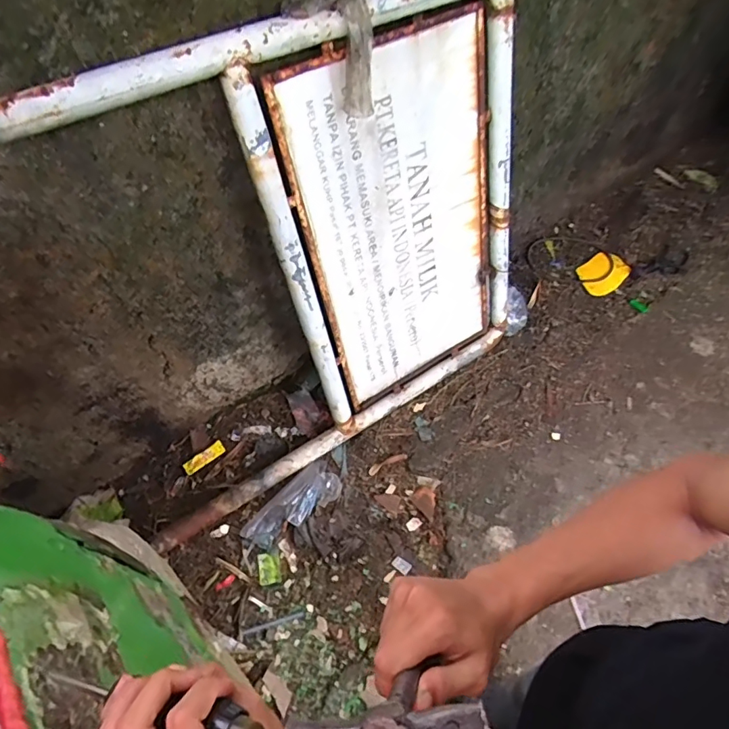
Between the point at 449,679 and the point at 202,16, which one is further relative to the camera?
the point at 202,16

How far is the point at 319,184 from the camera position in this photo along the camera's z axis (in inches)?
41.07

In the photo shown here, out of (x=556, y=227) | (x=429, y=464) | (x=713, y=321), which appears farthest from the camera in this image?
(x=556, y=227)

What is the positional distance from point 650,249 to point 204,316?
1.629 m

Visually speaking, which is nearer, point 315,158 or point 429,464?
point 315,158

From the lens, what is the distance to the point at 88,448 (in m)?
1.283

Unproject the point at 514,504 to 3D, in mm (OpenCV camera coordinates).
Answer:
(418, 392, 1374)

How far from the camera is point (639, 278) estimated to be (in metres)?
1.778

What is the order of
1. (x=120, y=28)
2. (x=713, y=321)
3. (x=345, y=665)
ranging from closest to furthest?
(x=120, y=28) → (x=345, y=665) → (x=713, y=321)

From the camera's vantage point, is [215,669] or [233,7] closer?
[215,669]

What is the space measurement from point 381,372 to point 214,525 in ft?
2.075

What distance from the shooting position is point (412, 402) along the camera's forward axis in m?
1.550

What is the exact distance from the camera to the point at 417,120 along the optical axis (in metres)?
1.083

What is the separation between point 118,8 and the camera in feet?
2.393

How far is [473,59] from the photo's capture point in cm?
105.9

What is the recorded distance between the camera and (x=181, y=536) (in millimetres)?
1287

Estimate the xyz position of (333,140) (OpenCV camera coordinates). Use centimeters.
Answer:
(-6.4, -46.1, 101.6)

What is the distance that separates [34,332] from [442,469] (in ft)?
3.493

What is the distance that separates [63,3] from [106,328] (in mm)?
600

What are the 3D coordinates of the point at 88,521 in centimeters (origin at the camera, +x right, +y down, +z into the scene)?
(-75.4, 42.9, 134.3)

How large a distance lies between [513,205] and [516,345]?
483 millimetres

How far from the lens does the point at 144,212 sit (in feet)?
3.129

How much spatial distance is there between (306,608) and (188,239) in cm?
96.1
